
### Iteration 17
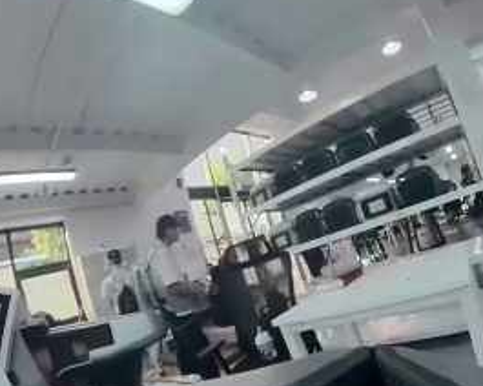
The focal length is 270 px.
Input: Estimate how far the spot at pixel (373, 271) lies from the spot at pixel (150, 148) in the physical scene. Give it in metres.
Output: About 3.57 meters.
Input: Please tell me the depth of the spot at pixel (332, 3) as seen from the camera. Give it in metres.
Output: About 2.27 meters.

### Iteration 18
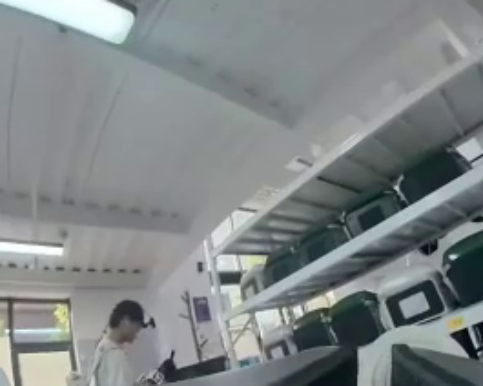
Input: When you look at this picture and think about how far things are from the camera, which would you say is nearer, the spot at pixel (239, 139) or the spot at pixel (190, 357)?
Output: The spot at pixel (239, 139).
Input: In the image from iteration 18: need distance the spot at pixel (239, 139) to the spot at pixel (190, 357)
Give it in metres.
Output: About 3.95 meters.
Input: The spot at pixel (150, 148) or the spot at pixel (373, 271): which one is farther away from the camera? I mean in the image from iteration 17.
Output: The spot at pixel (150, 148).
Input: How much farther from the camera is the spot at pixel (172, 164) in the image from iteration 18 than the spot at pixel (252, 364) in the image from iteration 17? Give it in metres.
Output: 1.20 meters.
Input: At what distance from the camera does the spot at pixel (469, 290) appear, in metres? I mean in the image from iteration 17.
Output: About 0.63 meters.
